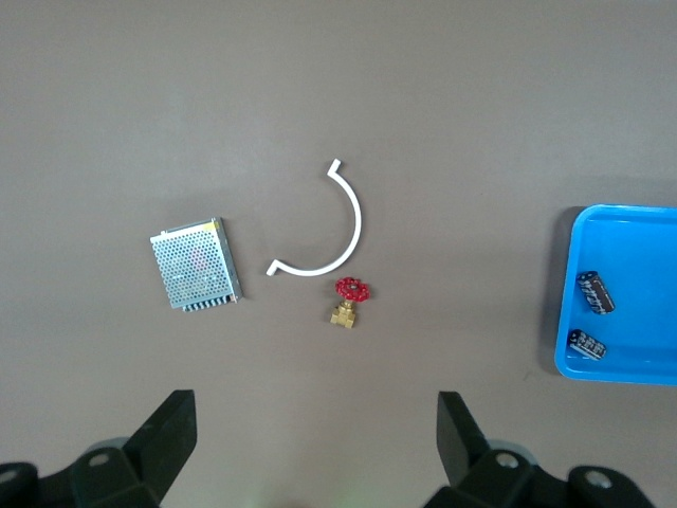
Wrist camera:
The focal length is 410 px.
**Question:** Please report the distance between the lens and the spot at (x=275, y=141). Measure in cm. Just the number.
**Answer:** 60.7

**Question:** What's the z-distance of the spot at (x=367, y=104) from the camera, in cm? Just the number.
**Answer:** 59.5

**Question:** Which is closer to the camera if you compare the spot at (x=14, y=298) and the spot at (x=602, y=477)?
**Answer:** spot at (x=602, y=477)

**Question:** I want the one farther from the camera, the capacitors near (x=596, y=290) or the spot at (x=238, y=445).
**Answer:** spot at (x=238, y=445)

